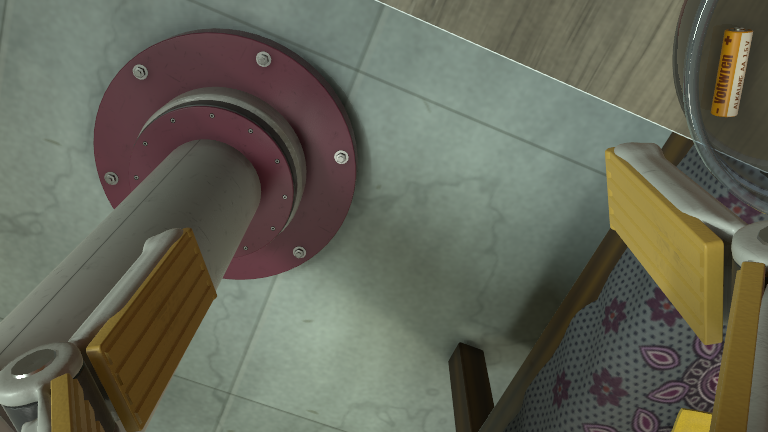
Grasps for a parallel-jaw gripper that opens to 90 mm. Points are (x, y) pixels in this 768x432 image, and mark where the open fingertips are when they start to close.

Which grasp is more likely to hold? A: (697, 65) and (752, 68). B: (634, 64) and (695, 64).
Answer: A

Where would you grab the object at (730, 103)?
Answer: [[694, 71], [754, 68]]

